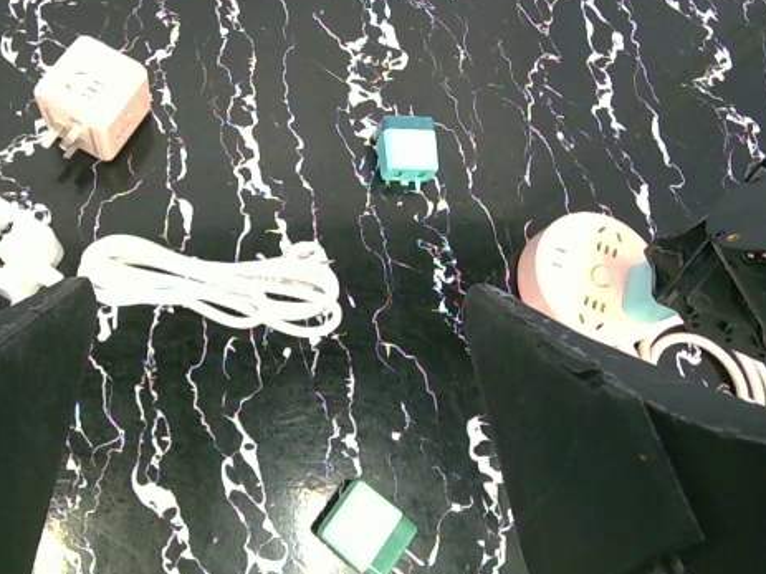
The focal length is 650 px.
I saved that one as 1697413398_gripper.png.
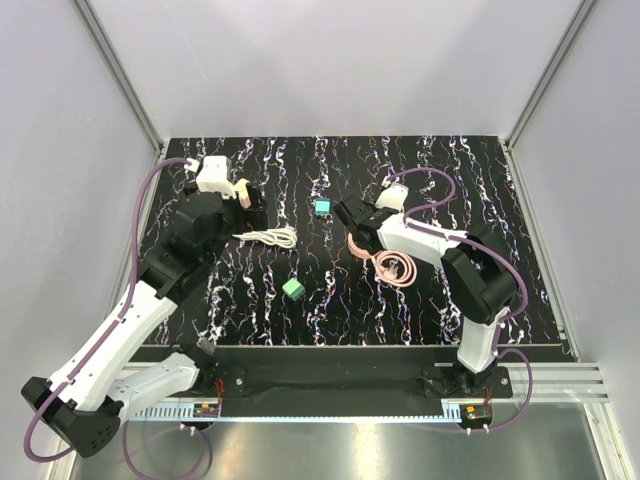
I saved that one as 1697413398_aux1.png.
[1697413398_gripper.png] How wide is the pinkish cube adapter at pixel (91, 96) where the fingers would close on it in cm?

7.0 centimetres.

